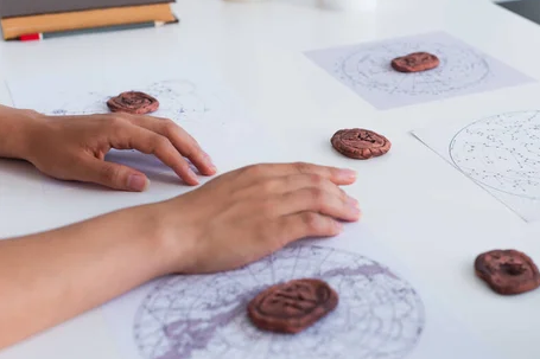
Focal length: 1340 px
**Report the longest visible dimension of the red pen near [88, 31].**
0.5 feet

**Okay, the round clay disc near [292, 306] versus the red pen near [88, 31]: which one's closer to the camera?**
The round clay disc

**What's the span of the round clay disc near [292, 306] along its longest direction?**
0.2 feet

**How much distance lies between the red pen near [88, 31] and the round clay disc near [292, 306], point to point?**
2.0 feet

